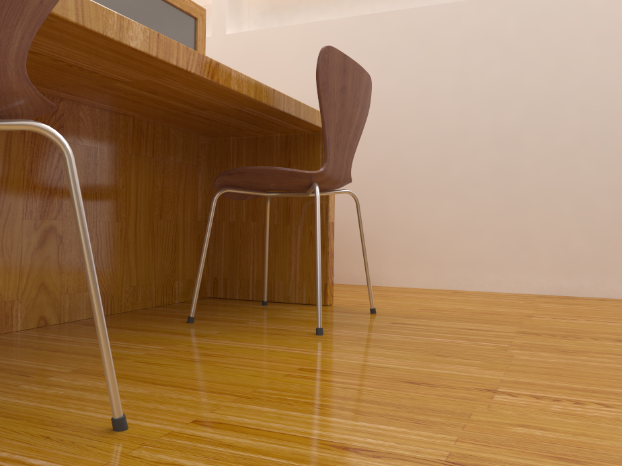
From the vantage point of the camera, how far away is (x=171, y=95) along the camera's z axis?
55.3 inches

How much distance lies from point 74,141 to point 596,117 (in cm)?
187

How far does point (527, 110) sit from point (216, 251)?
135 centimetres

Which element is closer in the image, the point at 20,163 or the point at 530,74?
the point at 20,163

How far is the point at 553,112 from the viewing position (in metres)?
2.34

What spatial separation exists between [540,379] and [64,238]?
113 cm

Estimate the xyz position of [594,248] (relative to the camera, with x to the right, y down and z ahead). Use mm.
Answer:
(1079, 60, 2288)

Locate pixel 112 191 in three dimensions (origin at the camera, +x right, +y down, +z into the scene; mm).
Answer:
(-547, -116, 1636)

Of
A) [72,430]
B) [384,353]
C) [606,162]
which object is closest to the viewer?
[72,430]

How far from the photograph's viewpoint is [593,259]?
2290 mm

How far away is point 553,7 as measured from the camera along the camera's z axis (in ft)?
7.70

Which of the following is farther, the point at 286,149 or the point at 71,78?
the point at 286,149

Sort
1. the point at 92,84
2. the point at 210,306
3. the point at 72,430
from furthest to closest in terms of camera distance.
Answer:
the point at 210,306 > the point at 92,84 > the point at 72,430

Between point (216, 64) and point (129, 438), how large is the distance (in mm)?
851

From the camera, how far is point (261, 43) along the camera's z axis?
286cm

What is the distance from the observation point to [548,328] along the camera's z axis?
1.53 meters

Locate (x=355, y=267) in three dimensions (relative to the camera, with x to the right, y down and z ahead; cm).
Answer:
(20, 15, 267)

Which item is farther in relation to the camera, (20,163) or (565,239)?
(565,239)

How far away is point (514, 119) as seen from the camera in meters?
2.40

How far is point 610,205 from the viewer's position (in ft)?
7.43

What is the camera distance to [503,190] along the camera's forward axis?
7.94 ft

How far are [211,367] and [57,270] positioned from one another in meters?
0.64

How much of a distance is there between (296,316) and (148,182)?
597mm
